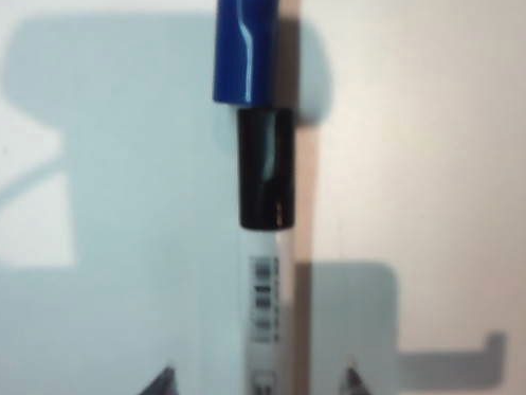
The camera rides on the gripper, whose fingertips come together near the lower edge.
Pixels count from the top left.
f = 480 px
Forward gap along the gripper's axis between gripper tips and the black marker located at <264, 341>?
About 2.9 centimetres, forward only.
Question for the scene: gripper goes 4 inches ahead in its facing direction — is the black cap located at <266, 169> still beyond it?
No
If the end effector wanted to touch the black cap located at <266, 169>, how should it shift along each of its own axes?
It's 0.1 centimetres left, 2.6 centimetres up and 4.3 centimetres forward in the gripper's frame.
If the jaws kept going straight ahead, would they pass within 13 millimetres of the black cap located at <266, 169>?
No
